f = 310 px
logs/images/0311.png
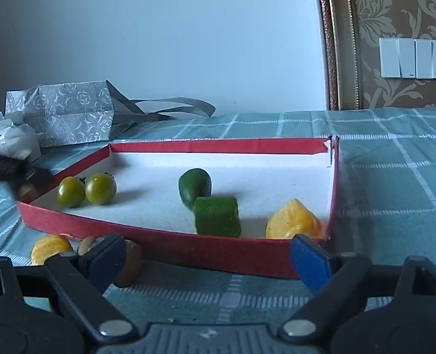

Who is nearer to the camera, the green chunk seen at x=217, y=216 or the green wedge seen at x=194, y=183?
The green chunk
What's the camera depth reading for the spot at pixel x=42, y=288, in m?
About 0.080 metres
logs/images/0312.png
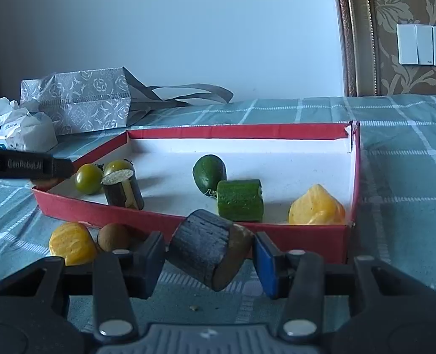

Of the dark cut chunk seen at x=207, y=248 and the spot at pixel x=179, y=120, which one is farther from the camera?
The spot at pixel x=179, y=120
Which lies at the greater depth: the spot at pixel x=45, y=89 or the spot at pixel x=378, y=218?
The spot at pixel x=45, y=89
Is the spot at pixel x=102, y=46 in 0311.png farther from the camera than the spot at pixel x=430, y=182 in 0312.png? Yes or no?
Yes
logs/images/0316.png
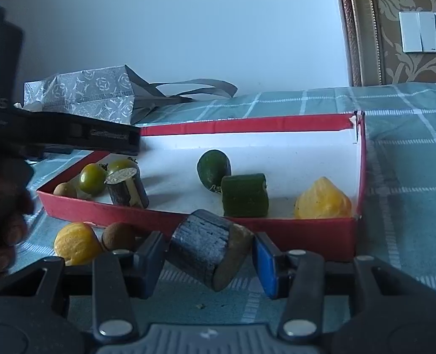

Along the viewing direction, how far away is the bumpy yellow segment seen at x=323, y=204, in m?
About 0.200 metres
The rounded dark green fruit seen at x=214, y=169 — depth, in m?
About 0.289 metres
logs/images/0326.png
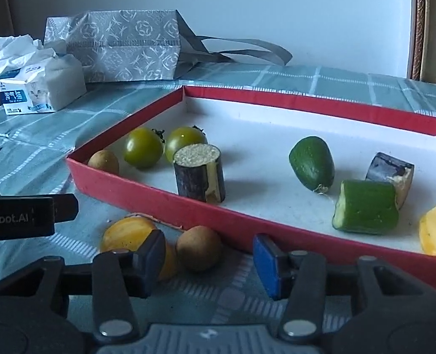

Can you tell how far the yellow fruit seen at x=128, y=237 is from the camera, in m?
About 0.171 metres
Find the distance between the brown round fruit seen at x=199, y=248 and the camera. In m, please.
About 0.168 metres
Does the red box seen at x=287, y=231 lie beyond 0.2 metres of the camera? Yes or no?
No
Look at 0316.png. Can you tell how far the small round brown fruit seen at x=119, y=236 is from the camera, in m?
About 0.229 metres
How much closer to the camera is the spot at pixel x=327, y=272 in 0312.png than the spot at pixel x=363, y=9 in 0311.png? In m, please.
0.463 metres
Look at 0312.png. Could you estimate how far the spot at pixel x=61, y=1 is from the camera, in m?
About 0.794 metres
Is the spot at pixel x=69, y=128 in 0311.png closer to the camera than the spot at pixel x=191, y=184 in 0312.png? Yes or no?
No
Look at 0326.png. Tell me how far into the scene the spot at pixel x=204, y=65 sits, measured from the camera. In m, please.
About 0.564 metres
